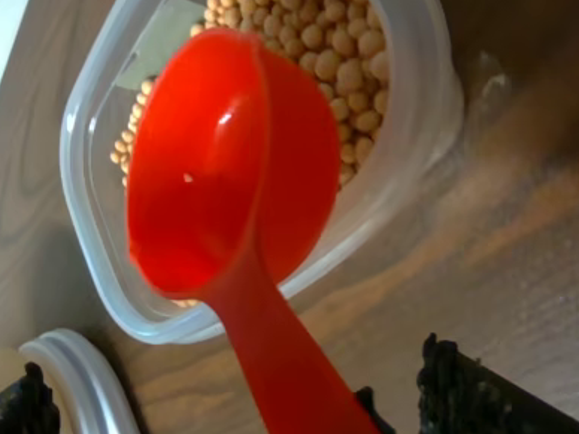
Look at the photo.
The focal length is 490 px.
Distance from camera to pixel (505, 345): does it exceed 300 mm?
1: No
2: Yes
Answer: 1: No
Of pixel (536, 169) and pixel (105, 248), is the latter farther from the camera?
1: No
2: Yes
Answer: 2: Yes
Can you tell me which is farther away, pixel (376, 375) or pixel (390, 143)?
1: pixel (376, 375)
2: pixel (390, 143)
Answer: 1: pixel (376, 375)
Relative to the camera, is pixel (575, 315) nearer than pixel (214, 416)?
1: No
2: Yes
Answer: 2: Yes
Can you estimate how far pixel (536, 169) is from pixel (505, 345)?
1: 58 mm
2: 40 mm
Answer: 1: 58 mm
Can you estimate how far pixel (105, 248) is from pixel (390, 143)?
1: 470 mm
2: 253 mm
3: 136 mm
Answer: 3: 136 mm
